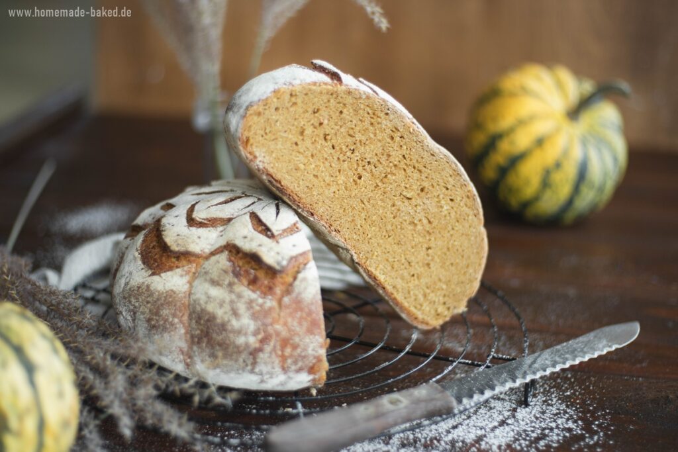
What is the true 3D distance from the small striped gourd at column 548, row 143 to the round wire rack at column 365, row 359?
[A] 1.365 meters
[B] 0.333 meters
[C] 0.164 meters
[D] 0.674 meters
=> B
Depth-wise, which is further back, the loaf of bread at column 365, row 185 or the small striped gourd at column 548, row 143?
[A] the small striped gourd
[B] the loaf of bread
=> A
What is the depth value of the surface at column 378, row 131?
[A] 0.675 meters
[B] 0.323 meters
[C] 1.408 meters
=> A
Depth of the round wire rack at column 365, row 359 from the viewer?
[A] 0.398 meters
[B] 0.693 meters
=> B
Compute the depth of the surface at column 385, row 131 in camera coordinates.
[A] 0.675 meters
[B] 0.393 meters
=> A
